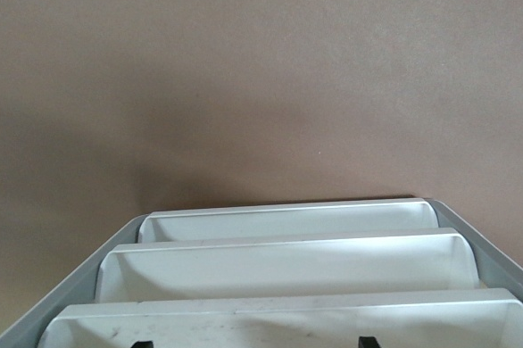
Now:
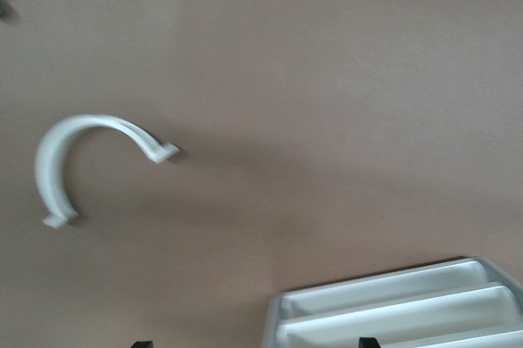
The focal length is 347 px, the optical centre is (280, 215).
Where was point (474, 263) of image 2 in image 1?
[422, 204]
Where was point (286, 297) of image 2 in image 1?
[153, 217]
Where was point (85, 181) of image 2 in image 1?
out of view
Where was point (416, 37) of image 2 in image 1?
out of view
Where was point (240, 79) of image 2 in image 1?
out of view
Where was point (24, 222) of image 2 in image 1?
out of view
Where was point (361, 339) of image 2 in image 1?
on the gripper
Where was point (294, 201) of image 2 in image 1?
[174, 67]
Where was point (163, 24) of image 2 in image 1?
out of view
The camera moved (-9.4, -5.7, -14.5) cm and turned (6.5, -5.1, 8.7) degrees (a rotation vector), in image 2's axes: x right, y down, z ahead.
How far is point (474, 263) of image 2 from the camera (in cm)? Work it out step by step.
In image 1: (422, 204)
Lens distortion: small
Corrected for the turn = (422, 204) rotated by (-6.5, 5.1, -8.7) degrees = (459, 219)
Disparity in y = 219 − 263 = -44 px
Pixels from centre = 219 − 215 = 4 px
Depth = (focal length × move down − pixels from centre × move ahead) ÷ disparity = (347 × (-5.7) − 4 × (-14.5)) ÷ (-44) = (-1977.9 − (-58)) ÷ (-44) = -1919.9 ÷ (-44) = 43.6 cm
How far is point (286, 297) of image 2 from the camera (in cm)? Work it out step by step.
In image 1: (153, 217)
Lens distortion: small
Corrected for the turn = (153, 217) rotated by (-6.5, 5.1, -8.7) degrees = (191, 272)
Disparity in x = 191 − 286 = -95 px
Pixels from centre = 191 − 280 = -89 px
Depth = (focal length × move right − pixels from centre × move ahead) ÷ disparity = (347 × (-9.4) − (-89) × (-14.5)) ÷ (-95) = (-3261.8 − 1290.5) ÷ (-95) = -4552.3 ÷ (-95) = 47.9 cm
